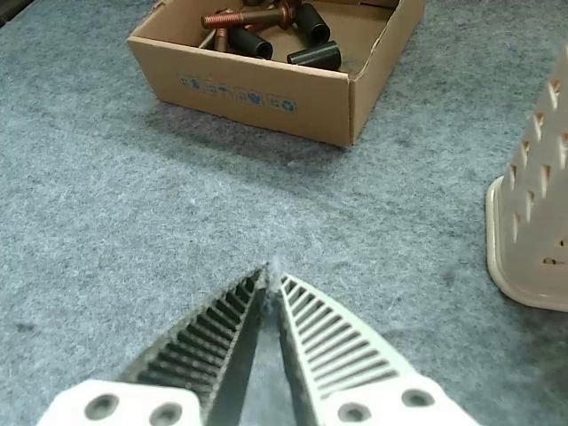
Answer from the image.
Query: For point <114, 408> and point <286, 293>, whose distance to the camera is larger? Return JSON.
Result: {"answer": "point <286, 293>"}
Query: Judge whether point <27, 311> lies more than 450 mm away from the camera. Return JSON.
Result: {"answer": false}
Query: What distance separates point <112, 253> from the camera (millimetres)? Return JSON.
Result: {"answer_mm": 224}
